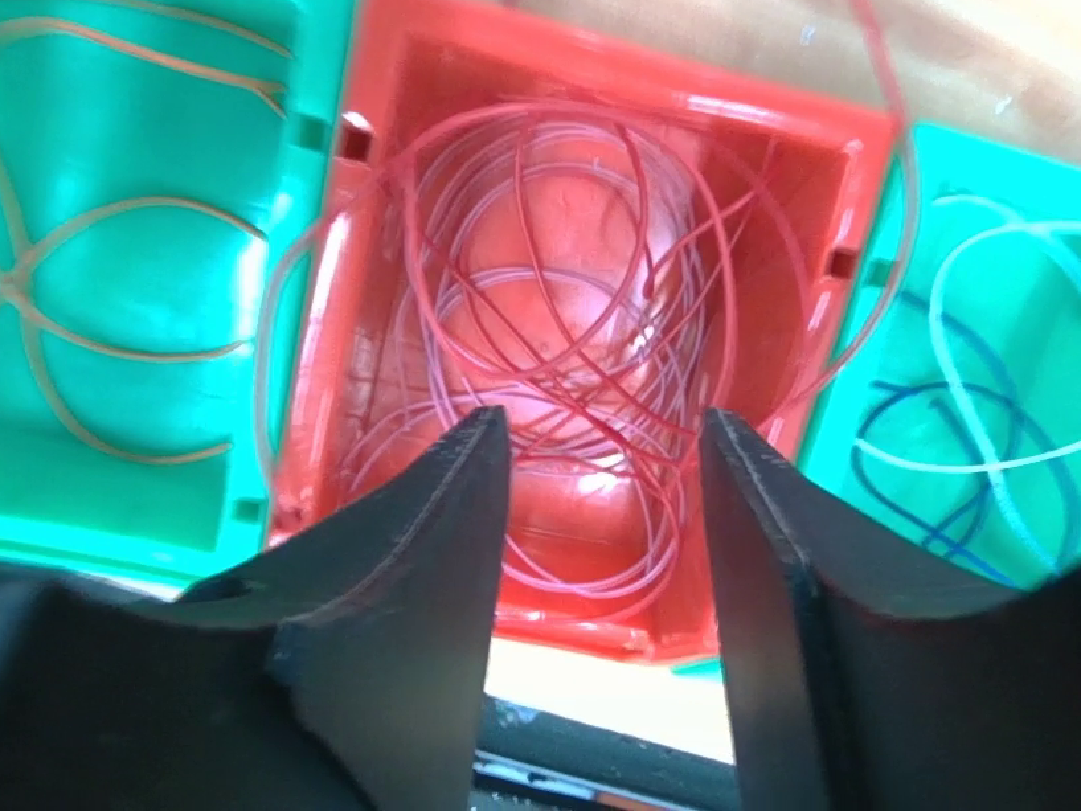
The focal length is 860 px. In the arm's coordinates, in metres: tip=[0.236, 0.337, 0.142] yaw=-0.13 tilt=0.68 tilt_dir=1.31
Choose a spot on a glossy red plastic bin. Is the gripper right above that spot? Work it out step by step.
Glossy red plastic bin: at (455, 54)
Where the gripper would land: (566, 303)
Offset right in the picture ≈ -0.026 m
Offset up in the picture ≈ 0.069 m
Picture right, in the arm's axes = (cos(yaw), sin(yaw)) = (cos(-0.13), sin(-0.13)) = (0.992, -0.130)
Picture up, in the arm's axes = (-sin(yaw), cos(yaw)) = (0.130, 0.992)
Move = offset right × picture right + offset up × picture up = -0.026 × (0.992, -0.130) + 0.069 × (0.130, 0.992) = (-0.017, 0.072) m
Goal = tip + move = (0.236, 0.337) + (-0.017, 0.072) = (0.219, 0.409) m
Distance to move = √((-0.017)² + 0.072²) = 0.074 m
Lined up (within 0.02 m)? 0.074 ≥ 0.02, so no
